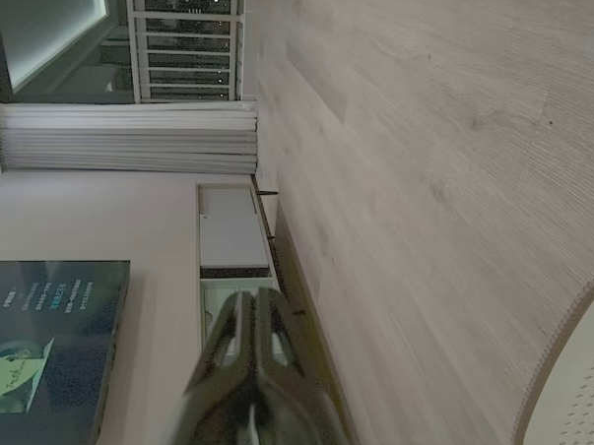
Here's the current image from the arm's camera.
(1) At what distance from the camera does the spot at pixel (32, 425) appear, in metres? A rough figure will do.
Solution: Approximately 1.54 metres.
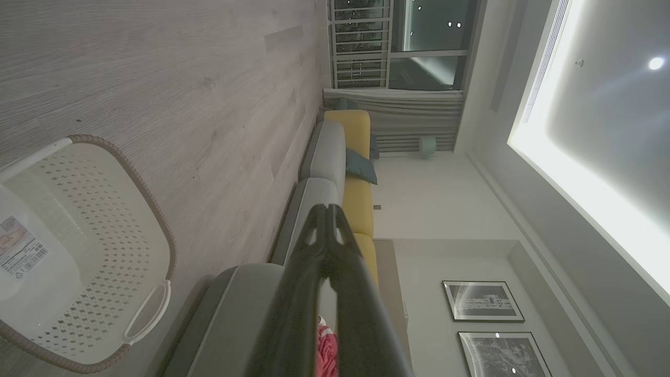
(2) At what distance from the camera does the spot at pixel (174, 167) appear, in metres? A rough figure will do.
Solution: Approximately 0.70 metres.
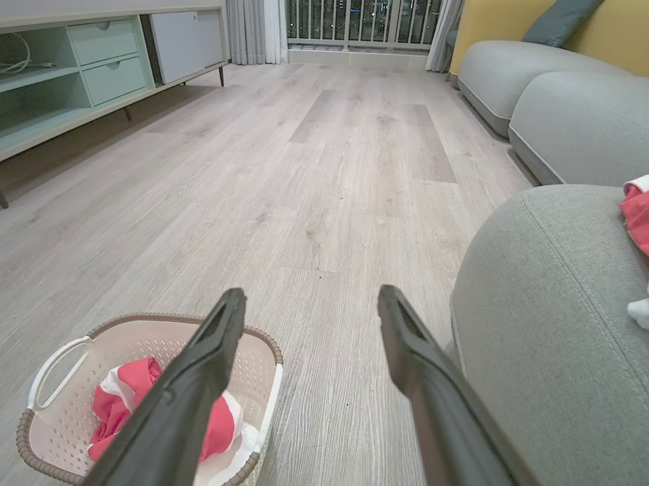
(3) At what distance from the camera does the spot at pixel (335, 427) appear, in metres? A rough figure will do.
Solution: Approximately 0.54 metres.
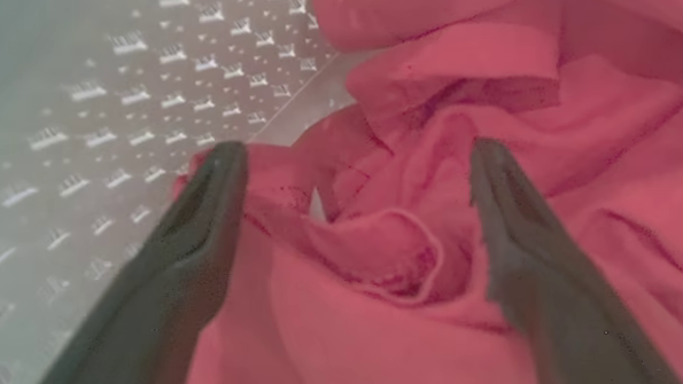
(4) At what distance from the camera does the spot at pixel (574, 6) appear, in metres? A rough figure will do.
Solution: Approximately 0.12 metres.
